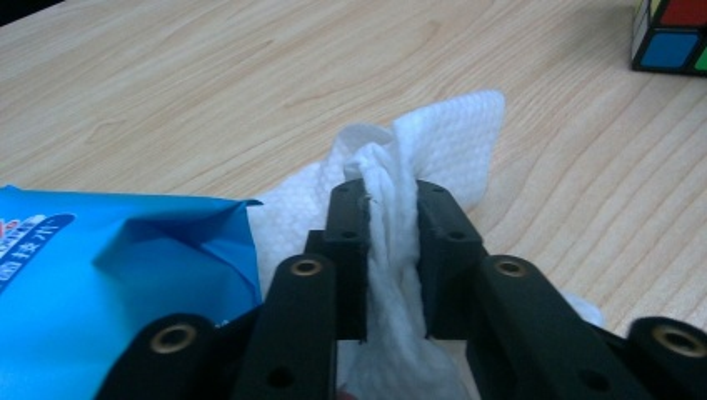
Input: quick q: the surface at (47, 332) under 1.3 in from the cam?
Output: No.
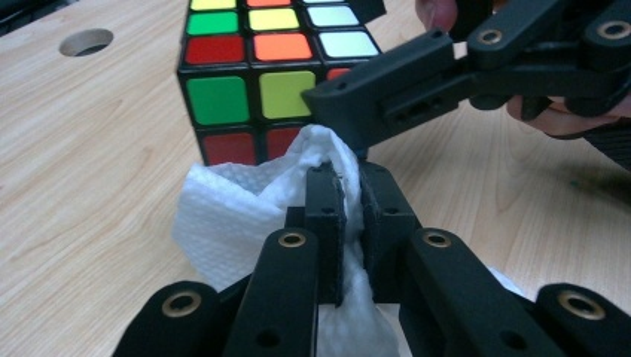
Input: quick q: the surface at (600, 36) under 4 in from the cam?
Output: Yes.
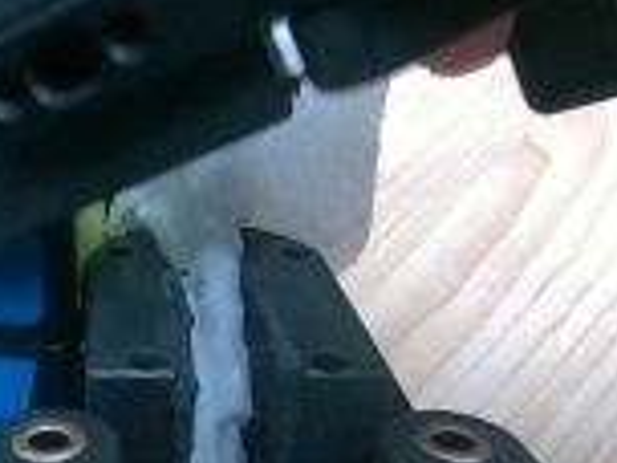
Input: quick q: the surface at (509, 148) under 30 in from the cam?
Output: Yes.
